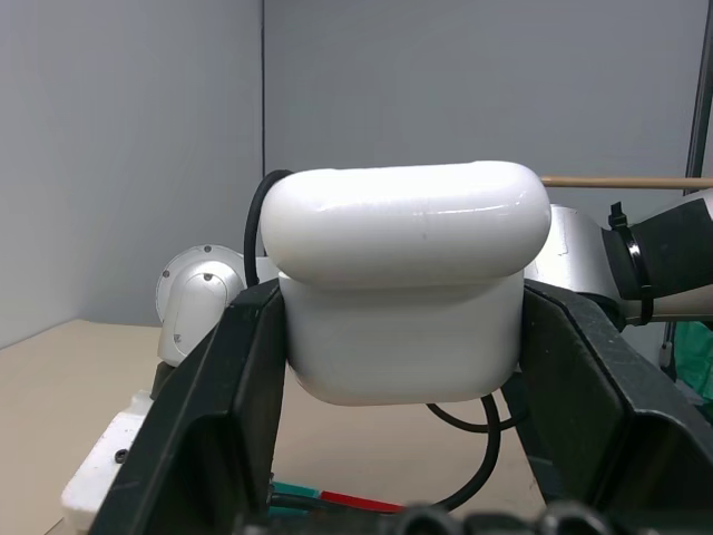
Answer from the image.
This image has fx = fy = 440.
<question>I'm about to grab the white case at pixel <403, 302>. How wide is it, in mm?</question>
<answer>About 47 mm, judging by the image.</answer>
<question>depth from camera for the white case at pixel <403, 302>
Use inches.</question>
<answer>3.4 in, roughly.</answer>
